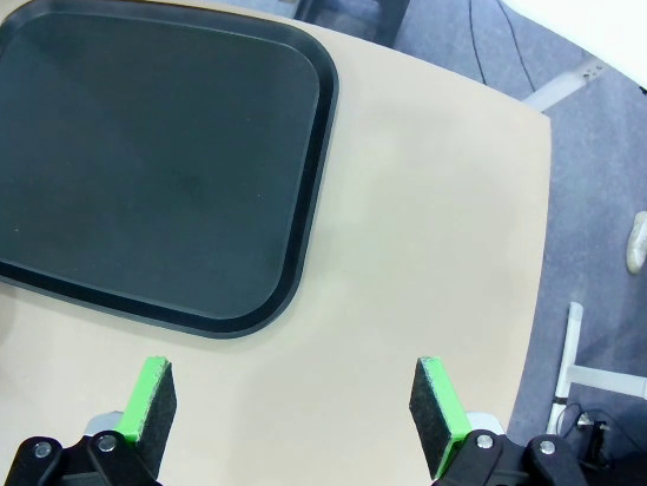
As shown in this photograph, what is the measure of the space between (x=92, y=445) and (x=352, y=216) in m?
0.288

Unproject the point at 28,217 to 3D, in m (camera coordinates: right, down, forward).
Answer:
(-0.242, -0.021, 0.293)

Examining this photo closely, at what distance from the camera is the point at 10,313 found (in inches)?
11.16

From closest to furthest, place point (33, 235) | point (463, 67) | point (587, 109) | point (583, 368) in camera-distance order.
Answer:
point (33, 235) → point (583, 368) → point (463, 67) → point (587, 109)

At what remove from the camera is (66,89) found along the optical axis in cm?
31.0

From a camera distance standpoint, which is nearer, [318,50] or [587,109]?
[318,50]

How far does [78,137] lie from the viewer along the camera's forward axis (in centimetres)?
30.8

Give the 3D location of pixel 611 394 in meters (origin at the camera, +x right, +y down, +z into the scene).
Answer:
(1.166, 0.606, 1.365)

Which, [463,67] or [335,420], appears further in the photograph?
[463,67]

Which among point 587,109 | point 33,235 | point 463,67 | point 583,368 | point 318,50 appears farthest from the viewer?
point 587,109

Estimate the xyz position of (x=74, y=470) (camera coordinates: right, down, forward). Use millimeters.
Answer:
(-56, 52, 75)

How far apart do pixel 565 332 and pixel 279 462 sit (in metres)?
1.405

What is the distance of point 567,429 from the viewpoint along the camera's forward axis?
51.57 inches

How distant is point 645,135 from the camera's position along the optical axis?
157.8 centimetres

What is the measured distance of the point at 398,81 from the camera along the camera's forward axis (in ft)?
1.222

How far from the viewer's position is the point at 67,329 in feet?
0.961

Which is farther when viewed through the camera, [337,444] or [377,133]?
[377,133]

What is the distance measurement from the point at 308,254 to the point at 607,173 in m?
1.688

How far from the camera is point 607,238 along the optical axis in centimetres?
144.9

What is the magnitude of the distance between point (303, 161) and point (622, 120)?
6.267 feet

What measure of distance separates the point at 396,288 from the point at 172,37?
11.58 inches

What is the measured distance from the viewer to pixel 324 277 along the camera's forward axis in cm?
33.8

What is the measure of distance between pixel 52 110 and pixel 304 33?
9.22 inches
